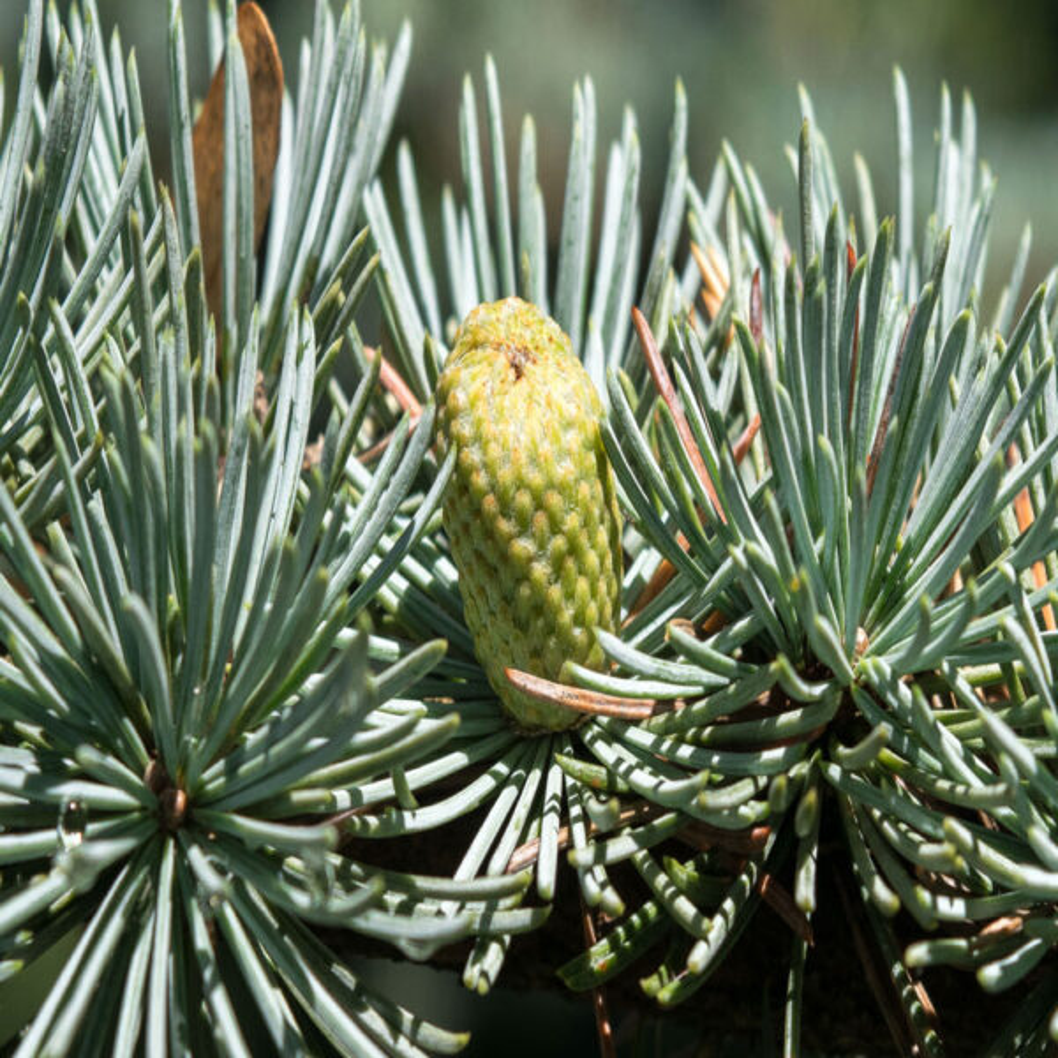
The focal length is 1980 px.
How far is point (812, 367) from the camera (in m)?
0.132
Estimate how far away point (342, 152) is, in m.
0.153
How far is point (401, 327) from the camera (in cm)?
16.2
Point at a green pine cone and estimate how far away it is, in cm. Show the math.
Position in the image: (529, 503)
Edges: (508, 298), (551, 729)
Span in pixels = √((551 - 508)² + (729 - 298)²) = 433 px
Actual span ≈ 2.9 cm
Depth = focal length · actual span / span in pixels = 1980 · 2.9 / 433 = 13.3 cm
